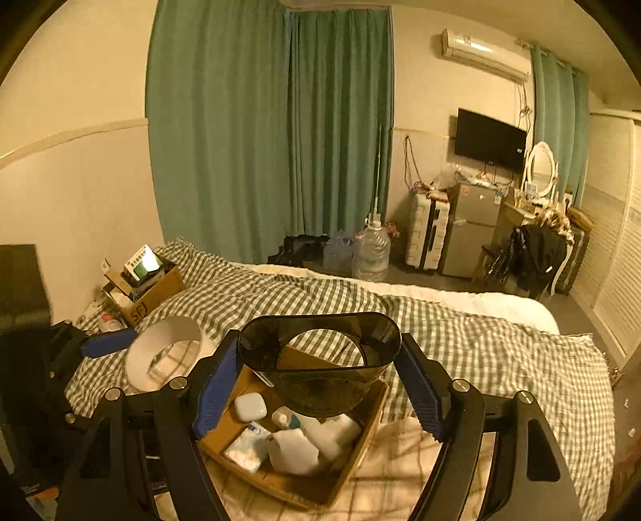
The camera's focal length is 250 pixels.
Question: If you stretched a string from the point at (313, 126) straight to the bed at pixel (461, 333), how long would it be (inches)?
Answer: 84.9 inches.

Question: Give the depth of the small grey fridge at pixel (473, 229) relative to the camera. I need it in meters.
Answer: 1.670 meters.

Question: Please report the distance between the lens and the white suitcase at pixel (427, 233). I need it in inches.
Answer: 69.6 inches.

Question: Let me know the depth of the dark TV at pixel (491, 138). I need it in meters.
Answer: 1.542 meters.

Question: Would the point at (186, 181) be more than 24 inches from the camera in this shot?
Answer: Yes.

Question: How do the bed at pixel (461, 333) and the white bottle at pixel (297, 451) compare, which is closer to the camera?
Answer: The white bottle.

